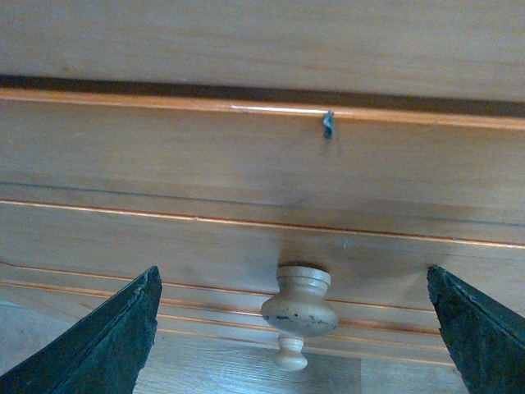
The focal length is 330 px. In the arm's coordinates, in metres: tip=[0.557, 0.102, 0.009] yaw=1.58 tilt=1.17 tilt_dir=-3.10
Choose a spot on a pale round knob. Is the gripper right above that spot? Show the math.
Pale round knob: pixel (299, 305)
Where the gripper would land: (288, 274)
Offset right in the image ≈ 0.003 m
Offset up in the image ≈ -0.010 m
Image right, in the arm's axes = (cos(yaw), sin(yaw)) = (cos(1.58), sin(1.58)) = (-0.009, 1.000)
Image up, in the arm's axes = (-sin(yaw), cos(yaw)) = (-1.000, -0.009)
Move = offset right · image right + offset up · image up = 0.003 · (-0.009, 1.000) + (-0.010) · (-1.000, -0.009) = (0.010, 0.003) m
Target = tip + move = (0.557, 0.102) + (0.010, 0.003) = (0.567, 0.105) m
Distance to move = √(0.010² + 0.003²) = 0.010 m
Lined up (within 0.02 m)? 0.010 < 0.02, so yes
